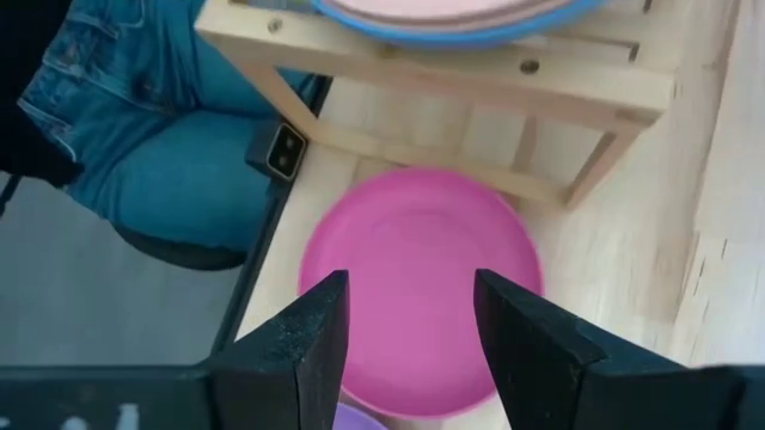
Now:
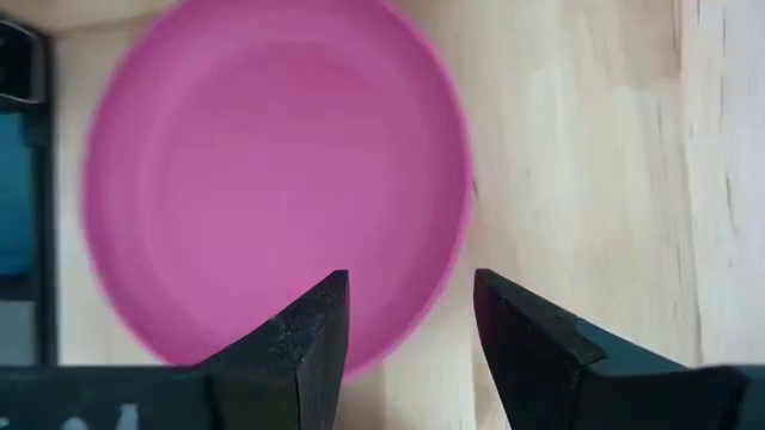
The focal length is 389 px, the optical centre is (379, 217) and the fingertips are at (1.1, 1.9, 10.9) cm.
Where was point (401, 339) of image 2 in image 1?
[462, 411]
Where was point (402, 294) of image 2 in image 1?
[474, 385]
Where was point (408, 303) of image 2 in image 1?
[478, 393]
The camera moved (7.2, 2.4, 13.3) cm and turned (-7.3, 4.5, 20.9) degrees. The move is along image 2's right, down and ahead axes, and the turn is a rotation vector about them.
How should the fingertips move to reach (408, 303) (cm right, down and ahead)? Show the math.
Same point in image 1: (478, 393)
Lens distortion: small
Without the rotation = (478, 393) rotated by (7.3, -4.5, -20.9) degrees = (487, 296)
Shift in x = 487 − 408 = 79 px
Pixels from centre = 487 − 379 = 108 px
Depth = (focal length × move right − pixels from centre × move ahead) / shift = (389 × 7.2 − 108 × 13.3) / 79 = (2800.8 − 1436.4) / 79 = 1364.4 / 79 = 17.3 cm
Right of the camera = (x − centre x) × depth / focal length = (408 − 379) × 17.3 / 389 = 1.3 cm
Down from the camera = (y − centre y) × depth / focal length = (303 − 217) × 17.3 / 389 = 3.8 cm
Offset = (right, down, depth) − fingertips = (1.3, 3.8, 17.3) − (1.1, 1.9, 10.9) = (0.2, 1.9, 6.4) cm
Between the fingers? no
